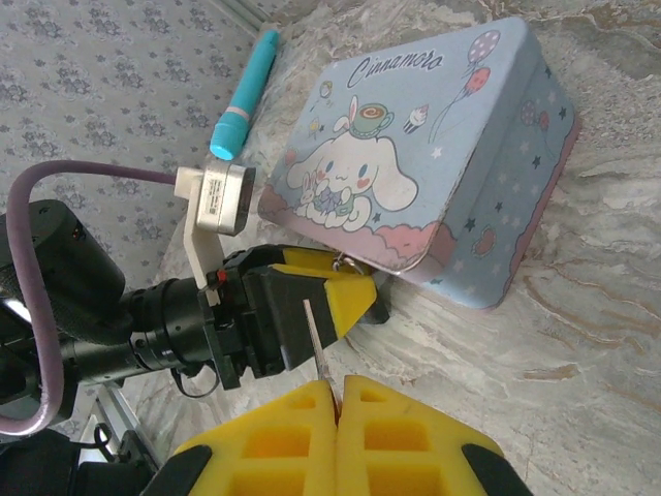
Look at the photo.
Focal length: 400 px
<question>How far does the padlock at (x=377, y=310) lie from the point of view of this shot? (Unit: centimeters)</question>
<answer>26.1 cm</answer>
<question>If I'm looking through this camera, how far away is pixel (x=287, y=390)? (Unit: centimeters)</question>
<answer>31.9 cm</answer>
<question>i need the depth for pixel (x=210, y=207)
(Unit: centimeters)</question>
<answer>23.4 cm</answer>
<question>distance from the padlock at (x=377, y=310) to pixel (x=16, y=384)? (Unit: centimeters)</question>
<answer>21.6 cm</answer>
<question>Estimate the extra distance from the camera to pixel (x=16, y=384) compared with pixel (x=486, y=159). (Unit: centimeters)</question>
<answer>5.3 cm</answer>
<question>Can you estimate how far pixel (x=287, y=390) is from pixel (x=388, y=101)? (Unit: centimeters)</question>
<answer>22.6 cm</answer>
